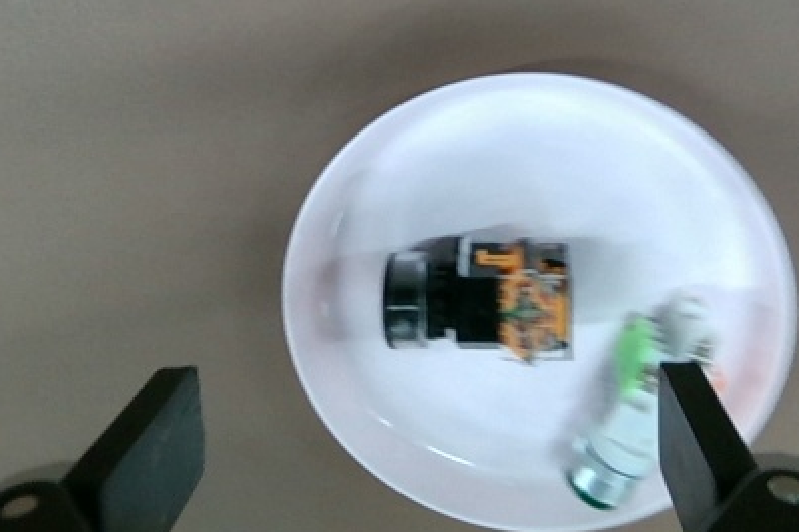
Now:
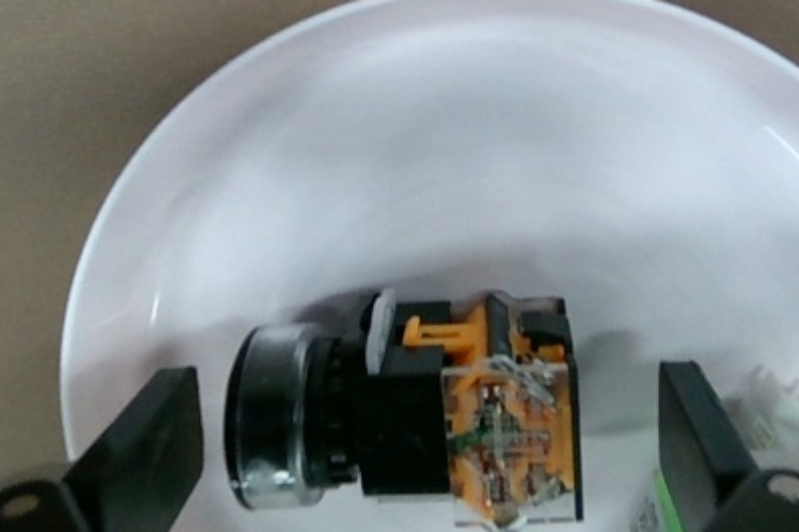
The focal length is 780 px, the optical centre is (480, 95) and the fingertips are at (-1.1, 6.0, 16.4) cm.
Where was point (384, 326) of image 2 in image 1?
[466, 254]
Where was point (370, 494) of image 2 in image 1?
[458, 343]
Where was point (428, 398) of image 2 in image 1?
[488, 290]
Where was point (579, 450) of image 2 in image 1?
[572, 323]
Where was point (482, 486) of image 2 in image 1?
[518, 340]
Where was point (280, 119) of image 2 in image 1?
[407, 140]
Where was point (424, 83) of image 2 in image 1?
[490, 122]
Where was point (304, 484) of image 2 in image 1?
[424, 336]
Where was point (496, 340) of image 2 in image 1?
[528, 262]
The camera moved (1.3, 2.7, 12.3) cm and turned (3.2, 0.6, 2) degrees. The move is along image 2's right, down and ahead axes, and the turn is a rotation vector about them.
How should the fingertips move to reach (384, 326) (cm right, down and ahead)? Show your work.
Same point in image 1: (466, 254)
Lens distortion: small
With the camera's turn undone = (466, 254) rotated by (-3.2, -0.6, -2) degrees = (464, 301)
Disparity in x = 464 - 384 = 80 px
Pixels from centre = 464 - 480 = -16 px
Depth = (focal length · move right - pixels from centre · move ahead) / disparity = (780 · 1.3 - (-16) · 12.3) / 80 = (1014 - (-196.8)) / 80 = 1210.8 / 80 = 15.1 cm
Right of the camera = (x - centre x) · depth / focal length = (384 - 480) · 15.1 / 780 = -1.9 cm
Down from the camera = (y - centre y) · depth / focal length = (326 - 95) · 15.1 / 780 = 4.5 cm
From the fingertips = (right, down, depth) - fingertips = (-1.9, 4.5, 15.1) - (-1.1, 6.0, 16.4) = (-0.8, -1.5, -1.3) cm
Between the fingers? maybe
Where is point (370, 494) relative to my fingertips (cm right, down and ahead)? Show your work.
Same point in image 1: (458, 343)
Lens distortion: small
With the camera's turn undone = (458, 343) rotated by (-3.2, -0.6, -2) degrees = (459, 393)
Disparity in y = 393 - 494 = -101 px
Pixels from centre = 393 - 95 = 298 px
Depth = (focal length · move down - pixels from centre · move ahead) / disparity = (780 · 2.7 - 298 · 12.3) / (-101) = (2106 - 3665.4) / (-101) = -1559.4 / (-101) = 15.4 cm
Right of the camera = (x - centre x) · depth / focal length = (370 - 480) · 15.4 / 780 = -2.2 cm
Down from the camera = (y - centre y) · depth / focal length = (494 - 95) · 15.4 / 780 = 7.9 cm
From the fingertips = (right, down, depth) - fingertips = (-2.2, 7.9, 15.4) - (-1.1, 6.0, 16.4) = (-1.1, 1.9, -1.0) cm
Between the fingers? no
